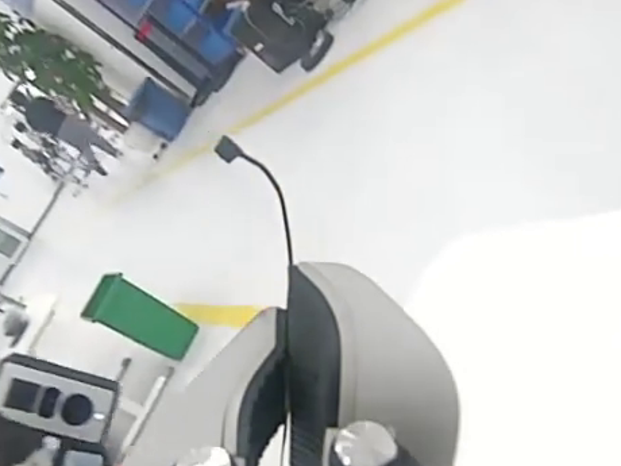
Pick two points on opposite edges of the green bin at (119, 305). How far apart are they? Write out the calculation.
Actual size ≈ 47.4 cm
Edge pixels: (94, 292), (188, 347)
Apparent size = √((188 - 94)² + (347 - 292)²) = 109 px
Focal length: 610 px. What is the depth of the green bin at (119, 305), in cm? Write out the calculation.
Distance = focal length · actual size / apparent size = 610 · 47.4 / 109 = 265.3 cm
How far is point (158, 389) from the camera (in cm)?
269.2
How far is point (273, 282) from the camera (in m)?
2.403
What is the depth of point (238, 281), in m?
2.693
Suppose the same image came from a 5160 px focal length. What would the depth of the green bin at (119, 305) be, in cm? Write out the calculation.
Distance = focal length · actual size / apparent size = 5160 · 47.4 / 109 = 2243.9 cm
